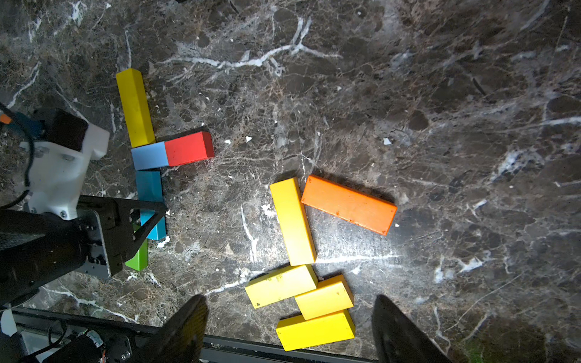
(1) What's the depth of the point at (124, 299) in this frame in centimetres? A rough figure will do. Don't use digits.
Solution: thirty-five centimetres
(2) Which of the point at (167, 311) or the point at (381, 202) is the shorter distance from the camera?
Solution: the point at (381, 202)
(3) Verify: the point at (443, 18) has smaller depth from the camera than the point at (235, 86). Reply YES or NO.
Solution: YES
(4) How far does the camera sit from the point at (370, 251) in centimetres? A rough figure will do. Don't use digits.
Solution: twenty-one centimetres
(5) What distance is the point at (517, 201) from the camera at in centimetres? A rough figure will do. Don't use digits.
Solution: seventeen centimetres
(6) Estimate, in the real 3D scene, the distance from the point at (124, 299) to the point at (370, 251). In centimetres, please. A rough figure will do. Don't use digits.
Solution: forty-one centimetres
